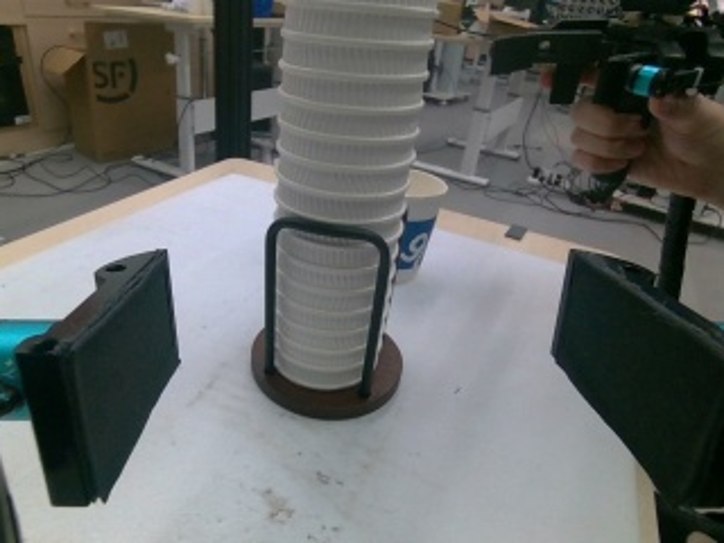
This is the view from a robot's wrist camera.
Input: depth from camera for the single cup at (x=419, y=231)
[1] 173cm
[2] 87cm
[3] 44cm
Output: [3] 44cm
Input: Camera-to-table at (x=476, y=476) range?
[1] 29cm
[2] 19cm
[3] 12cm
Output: [1] 29cm
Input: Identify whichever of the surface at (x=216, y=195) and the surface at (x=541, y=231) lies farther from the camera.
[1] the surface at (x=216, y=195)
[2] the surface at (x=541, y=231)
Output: [2] the surface at (x=541, y=231)
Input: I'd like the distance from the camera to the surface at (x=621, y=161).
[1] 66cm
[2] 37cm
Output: [2] 37cm
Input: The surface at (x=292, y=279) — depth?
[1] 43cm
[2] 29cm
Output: [2] 29cm
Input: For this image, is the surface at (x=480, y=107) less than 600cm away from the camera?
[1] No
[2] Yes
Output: [2] Yes
